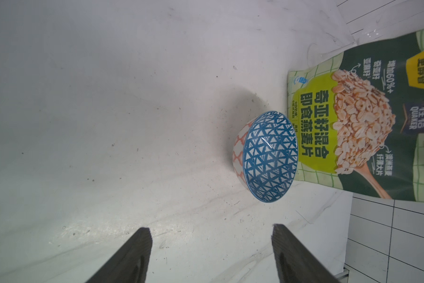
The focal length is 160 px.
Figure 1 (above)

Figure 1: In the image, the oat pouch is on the right.
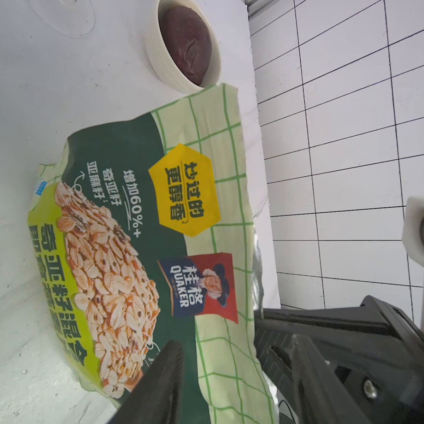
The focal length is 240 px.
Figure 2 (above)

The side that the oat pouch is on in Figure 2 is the left.
